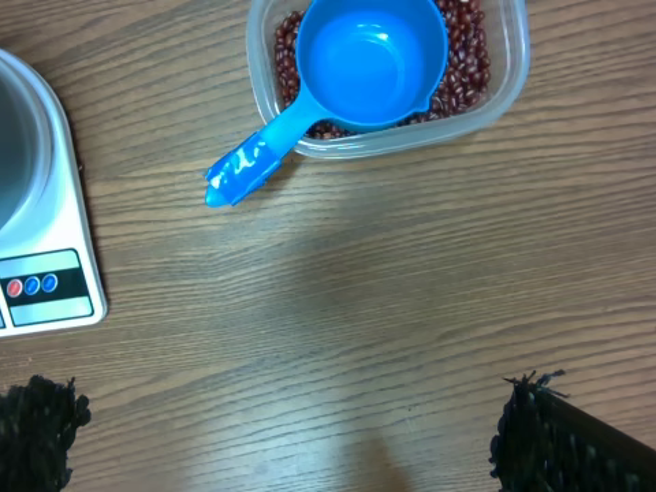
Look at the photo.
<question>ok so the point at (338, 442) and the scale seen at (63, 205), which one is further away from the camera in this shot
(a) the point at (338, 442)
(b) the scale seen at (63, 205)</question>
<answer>(a)</answer>
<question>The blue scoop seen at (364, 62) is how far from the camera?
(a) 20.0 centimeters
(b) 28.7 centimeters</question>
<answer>(b)</answer>
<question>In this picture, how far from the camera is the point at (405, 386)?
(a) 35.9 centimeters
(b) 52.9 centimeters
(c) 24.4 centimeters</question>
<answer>(a)</answer>
